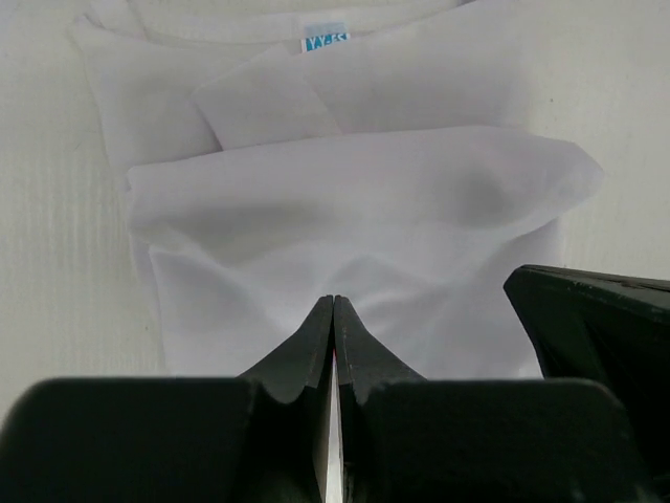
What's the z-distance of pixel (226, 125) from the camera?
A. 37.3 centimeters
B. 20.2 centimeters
B
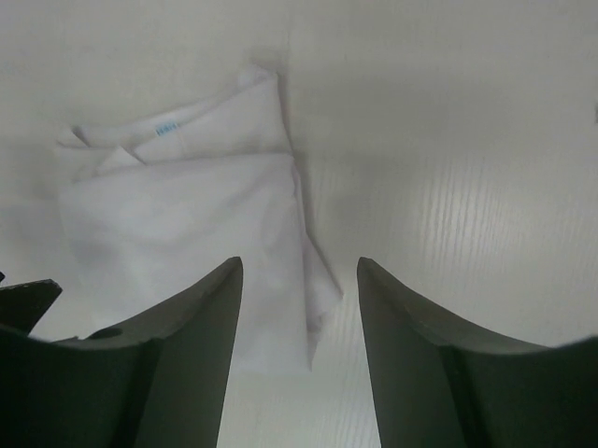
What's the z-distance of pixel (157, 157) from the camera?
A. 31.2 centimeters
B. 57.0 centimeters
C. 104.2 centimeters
A
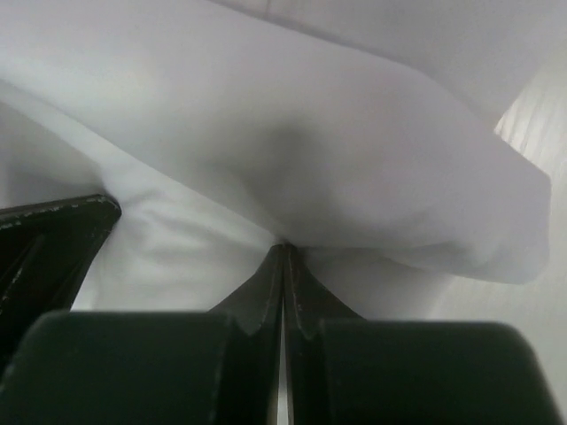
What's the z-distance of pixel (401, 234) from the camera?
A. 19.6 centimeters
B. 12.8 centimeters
B
